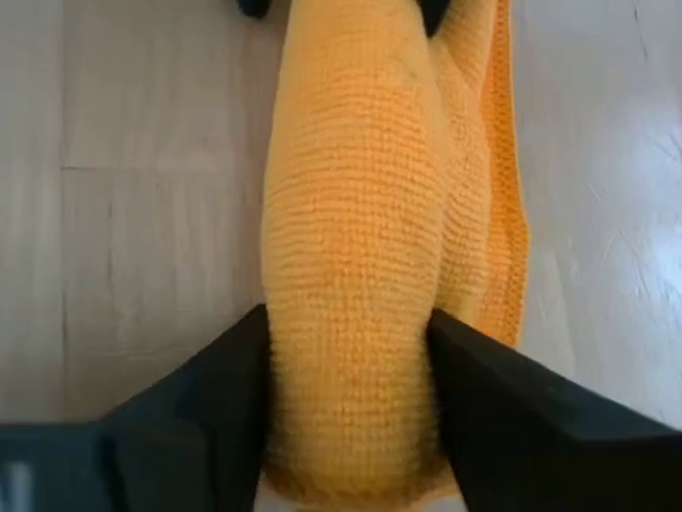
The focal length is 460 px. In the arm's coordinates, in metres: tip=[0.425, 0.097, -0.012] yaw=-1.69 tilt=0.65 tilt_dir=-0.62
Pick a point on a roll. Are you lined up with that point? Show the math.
Roll: at (499, 214)
Spot straight below the gripper: (356, 336)
Offset right in the picture ≈ 0.044 m
Offset up in the picture ≈ 0.035 m
Picture right, in the arm's axes = (cos(yaw), sin(yaw)) = (cos(-1.69), sin(-1.69)) = (-0.119, -0.993)
Picture up, in the arm's axes = (-sin(yaw), cos(yaw)) = (0.993, -0.119)
Move = offset right · picture right + offset up · picture up = 0.044 · (-0.119, -0.993) + 0.035 · (0.993, -0.119) = (0.030, -0.048) m
Target = tip + move = (0.425, 0.097) + (0.030, -0.048) = (0.455, 0.049) m
Length of the move = √(0.030² + (-0.048)²) = 0.057 m
Lined up (within 0.02 m)? 0.057 ≥ 0.02, so no
